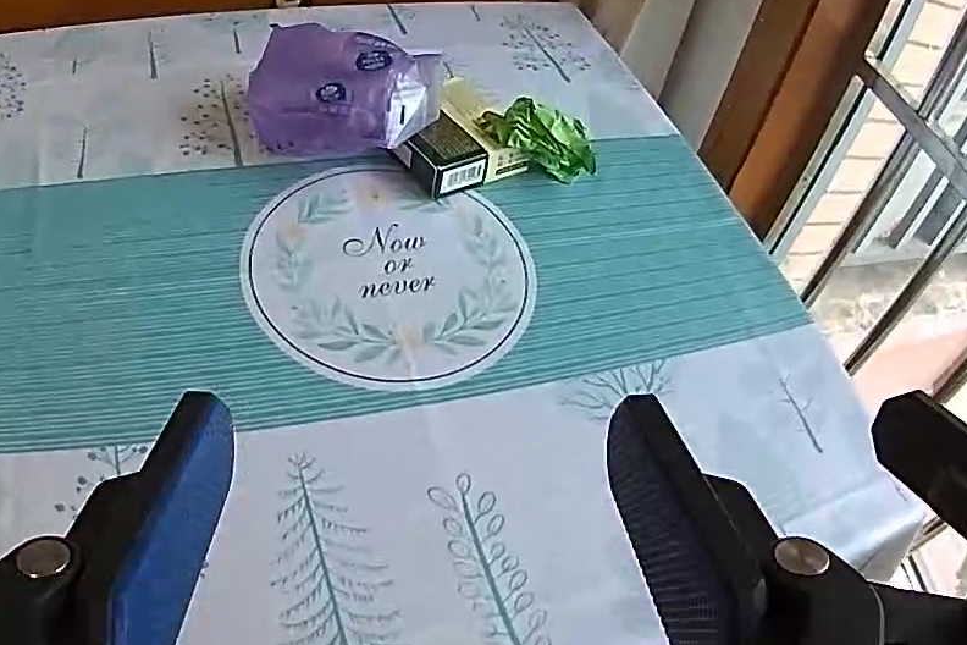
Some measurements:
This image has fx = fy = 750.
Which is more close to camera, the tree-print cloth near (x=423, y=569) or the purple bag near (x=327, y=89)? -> The tree-print cloth sits closer.
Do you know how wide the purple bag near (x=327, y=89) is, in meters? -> About 0.093 meters, judging by the image.
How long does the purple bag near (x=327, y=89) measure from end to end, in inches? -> It measures roughly 5.8 inches.
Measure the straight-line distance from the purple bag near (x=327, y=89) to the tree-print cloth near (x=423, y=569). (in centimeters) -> Around 34.9 centimeters, point to point.
